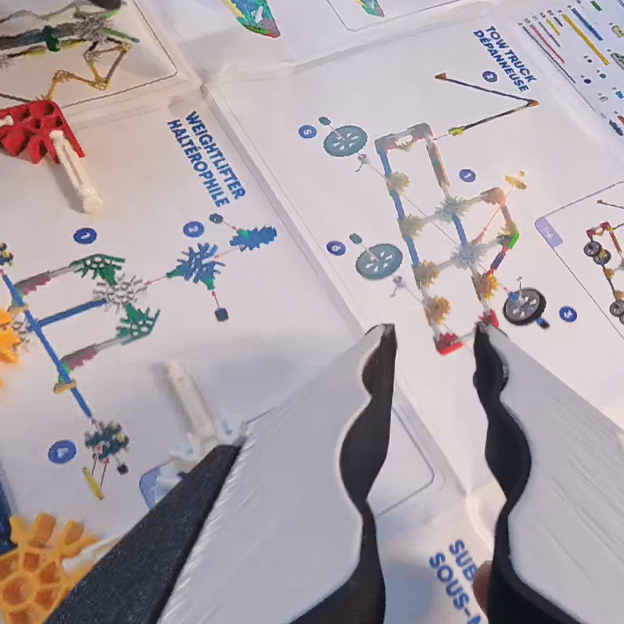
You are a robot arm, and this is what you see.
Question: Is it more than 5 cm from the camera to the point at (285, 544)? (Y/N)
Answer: Y

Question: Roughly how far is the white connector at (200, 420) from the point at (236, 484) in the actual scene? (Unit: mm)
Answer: roughly 85 mm

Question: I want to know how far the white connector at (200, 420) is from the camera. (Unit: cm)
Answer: roughly 17.1 cm

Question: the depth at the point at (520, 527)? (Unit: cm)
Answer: roughly 7.0 cm

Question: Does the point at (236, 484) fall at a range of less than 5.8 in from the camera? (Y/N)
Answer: Y

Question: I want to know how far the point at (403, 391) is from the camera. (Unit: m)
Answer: roughly 0.175 m

